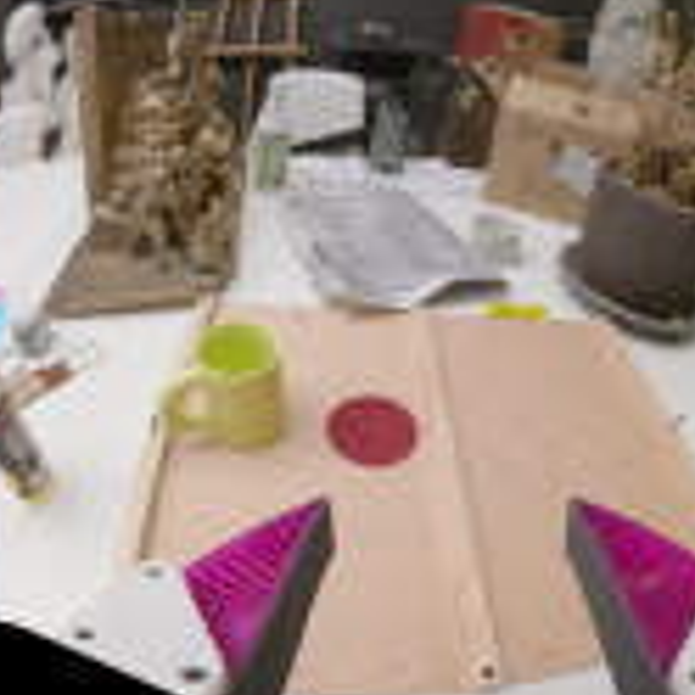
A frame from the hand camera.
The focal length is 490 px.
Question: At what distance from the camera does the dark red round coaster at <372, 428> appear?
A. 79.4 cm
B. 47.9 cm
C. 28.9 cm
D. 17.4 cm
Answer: B. 47.9 cm

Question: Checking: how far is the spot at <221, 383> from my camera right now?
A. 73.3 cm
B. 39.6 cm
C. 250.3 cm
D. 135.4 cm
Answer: B. 39.6 cm

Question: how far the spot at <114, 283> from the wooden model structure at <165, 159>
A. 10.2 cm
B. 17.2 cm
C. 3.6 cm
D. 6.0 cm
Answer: B. 17.2 cm

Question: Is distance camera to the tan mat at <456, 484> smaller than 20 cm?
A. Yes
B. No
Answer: B. No

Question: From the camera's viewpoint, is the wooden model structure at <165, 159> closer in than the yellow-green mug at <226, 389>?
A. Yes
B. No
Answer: B. No

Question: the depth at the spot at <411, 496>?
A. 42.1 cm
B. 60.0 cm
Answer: A. 42.1 cm

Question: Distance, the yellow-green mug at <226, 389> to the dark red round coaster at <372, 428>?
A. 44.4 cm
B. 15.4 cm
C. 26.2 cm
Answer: B. 15.4 cm

